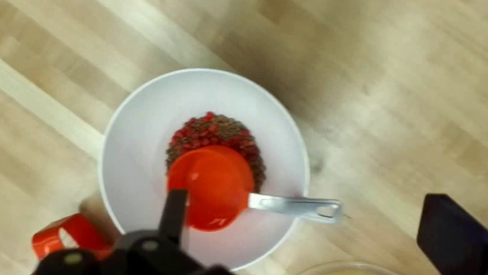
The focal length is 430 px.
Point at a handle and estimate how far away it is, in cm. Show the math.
Position in the image: (298, 207)
Endpoints: (247, 204), (342, 212)
Apparent size = sqrt((342 - 247)^2 + (212 - 204)^2) = 95 px
Physical size: about 7.6 cm
Depth = focal length * physical size / apparent size = 430 * 7.6 / 95 = 34.4 cm
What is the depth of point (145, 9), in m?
0.40
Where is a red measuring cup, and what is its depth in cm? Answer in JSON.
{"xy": [216, 182], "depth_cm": 37.6}
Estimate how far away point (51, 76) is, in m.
0.43
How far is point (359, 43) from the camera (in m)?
0.39
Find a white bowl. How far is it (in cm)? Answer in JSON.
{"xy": [137, 133], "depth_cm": 37.8}
